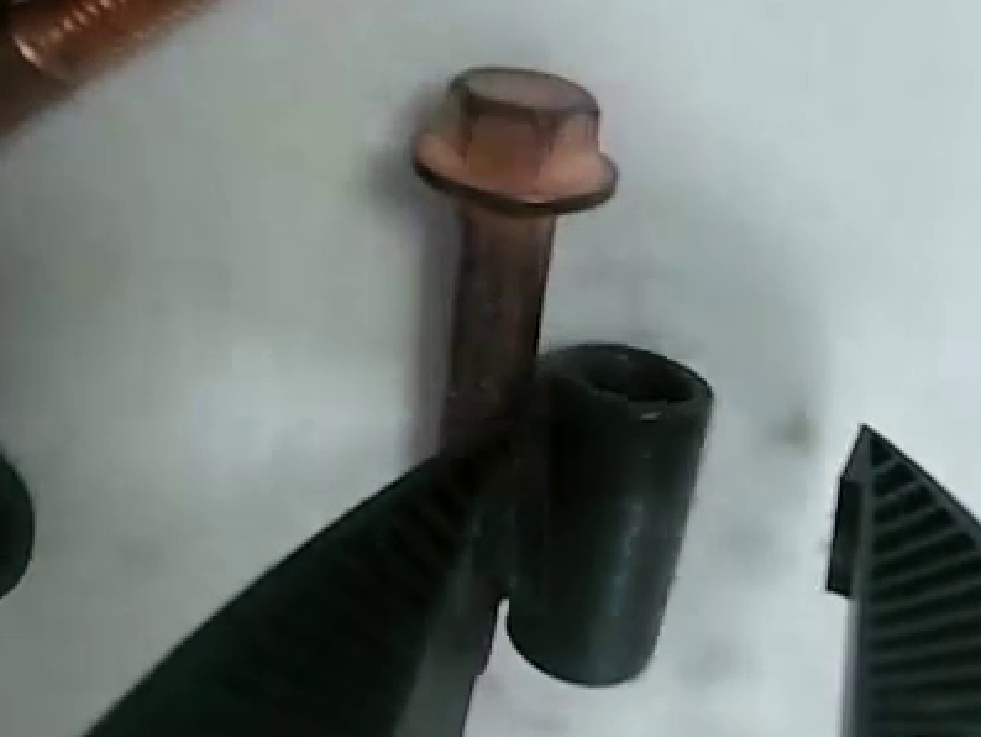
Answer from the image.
- measured depth of the black sleeve: 12.5 centimetres
- the black sleeve aperture needed: 1.9 centimetres
- range the hex-head bolt seen at (x=510, y=179) to the black sleeve seen at (x=611, y=508): 3.8 centimetres
- the hex-head bolt depth estimate: 12.1 centimetres
